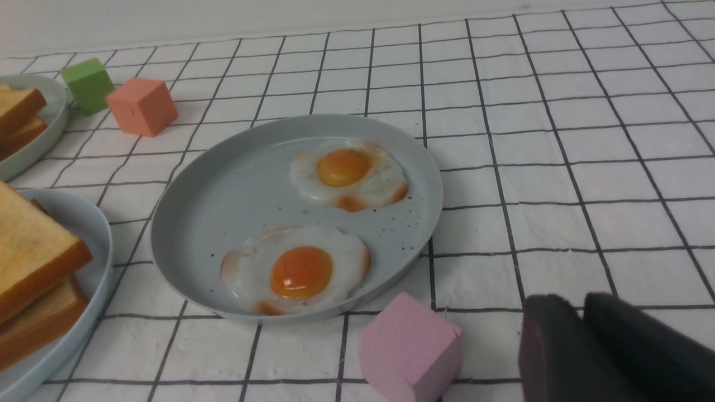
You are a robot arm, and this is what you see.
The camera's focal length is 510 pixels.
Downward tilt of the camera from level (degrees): 42
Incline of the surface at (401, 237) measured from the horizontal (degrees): 1
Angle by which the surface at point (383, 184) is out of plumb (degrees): 85
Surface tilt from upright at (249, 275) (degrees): 85
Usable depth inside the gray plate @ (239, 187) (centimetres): 1.6
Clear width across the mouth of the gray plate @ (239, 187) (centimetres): 17.9
